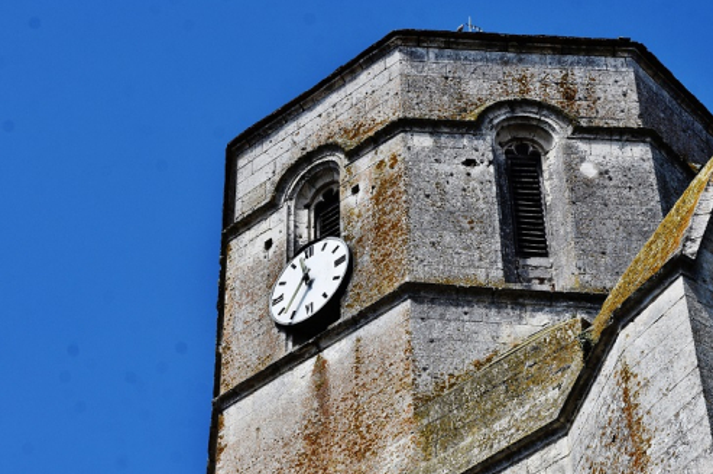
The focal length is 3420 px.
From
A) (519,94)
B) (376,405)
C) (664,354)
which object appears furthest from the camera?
(519,94)

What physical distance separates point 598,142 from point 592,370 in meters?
8.34

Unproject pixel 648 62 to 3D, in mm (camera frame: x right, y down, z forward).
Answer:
(2543, -1517, 29763)

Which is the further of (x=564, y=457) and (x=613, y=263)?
(x=613, y=263)

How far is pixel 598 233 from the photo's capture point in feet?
86.7

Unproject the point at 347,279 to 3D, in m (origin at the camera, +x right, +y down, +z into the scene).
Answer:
(-0.07, 0.33, 26.49)

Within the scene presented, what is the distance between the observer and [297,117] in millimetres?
30260

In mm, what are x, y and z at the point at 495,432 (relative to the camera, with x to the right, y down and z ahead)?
(885, 1249, 21760)

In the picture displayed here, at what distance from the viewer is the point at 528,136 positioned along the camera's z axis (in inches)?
1113

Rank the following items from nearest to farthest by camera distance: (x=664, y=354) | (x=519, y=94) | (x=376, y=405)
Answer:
(x=664, y=354) < (x=376, y=405) < (x=519, y=94)

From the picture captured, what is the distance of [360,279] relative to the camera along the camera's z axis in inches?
1035

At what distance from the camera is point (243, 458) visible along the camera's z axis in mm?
25471

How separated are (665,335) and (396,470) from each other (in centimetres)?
512

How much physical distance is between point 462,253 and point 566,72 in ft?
12.2

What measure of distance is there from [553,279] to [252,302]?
307cm

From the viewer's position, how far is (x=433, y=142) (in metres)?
27.7

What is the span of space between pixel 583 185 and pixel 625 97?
6.09 ft

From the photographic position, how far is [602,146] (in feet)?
91.6

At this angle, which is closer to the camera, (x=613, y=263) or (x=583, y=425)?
(x=583, y=425)

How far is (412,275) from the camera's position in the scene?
1006 inches

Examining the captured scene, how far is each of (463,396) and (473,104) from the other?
5.67 meters

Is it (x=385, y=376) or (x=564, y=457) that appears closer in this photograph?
(x=564, y=457)

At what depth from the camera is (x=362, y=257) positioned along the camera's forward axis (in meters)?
26.6
